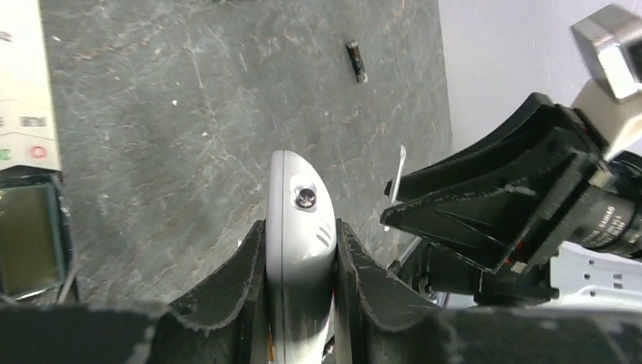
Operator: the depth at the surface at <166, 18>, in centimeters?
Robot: Roughly 21.3 cm.
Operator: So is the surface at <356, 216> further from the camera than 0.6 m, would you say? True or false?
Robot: False.
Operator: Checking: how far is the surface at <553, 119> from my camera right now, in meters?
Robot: Roughly 0.252 m.
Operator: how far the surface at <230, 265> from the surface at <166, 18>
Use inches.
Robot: Roughly 6.6 in.
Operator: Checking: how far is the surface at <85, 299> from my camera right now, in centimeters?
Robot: Roughly 17.3 cm.
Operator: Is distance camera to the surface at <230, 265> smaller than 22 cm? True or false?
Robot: True.
